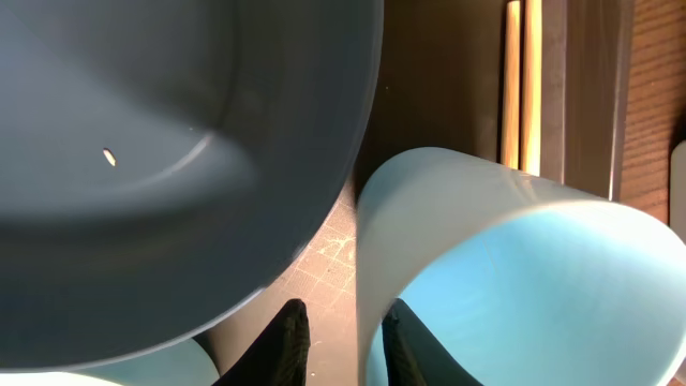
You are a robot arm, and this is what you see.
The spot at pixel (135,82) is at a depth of 0.125 meters.
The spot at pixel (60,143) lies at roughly 0.129 meters from the camera.
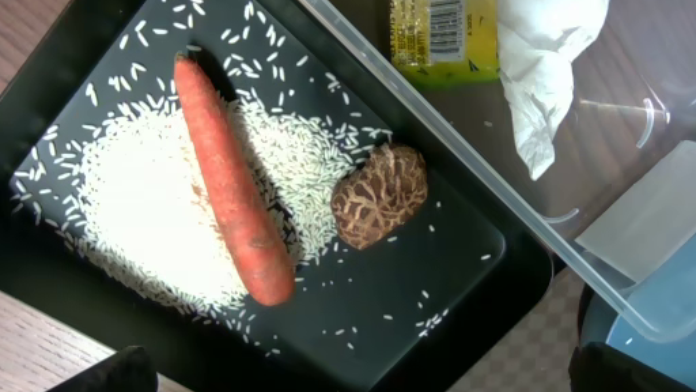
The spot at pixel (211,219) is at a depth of 0.252 meters.
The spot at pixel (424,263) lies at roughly 0.280 meters from the camera.
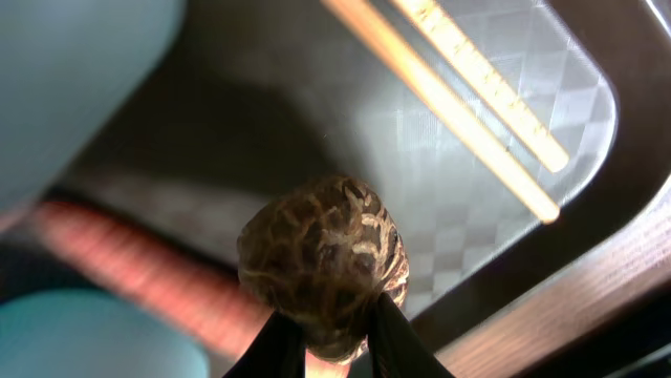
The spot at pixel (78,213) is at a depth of 0.112 meters.
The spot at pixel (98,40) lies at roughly 0.092 meters from the camera.
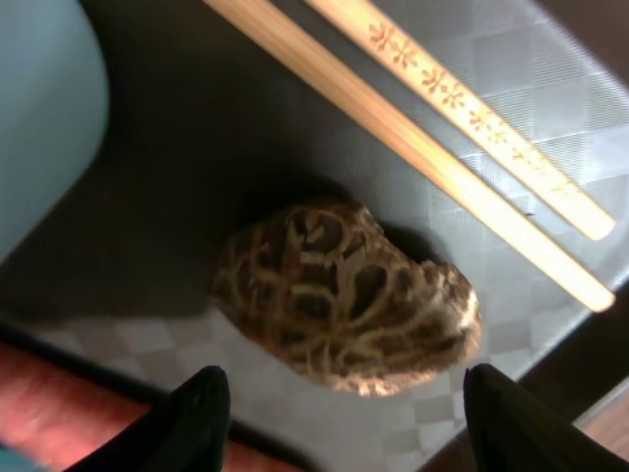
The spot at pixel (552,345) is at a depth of 0.120 meters.
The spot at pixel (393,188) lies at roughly 0.099 meters from the camera.
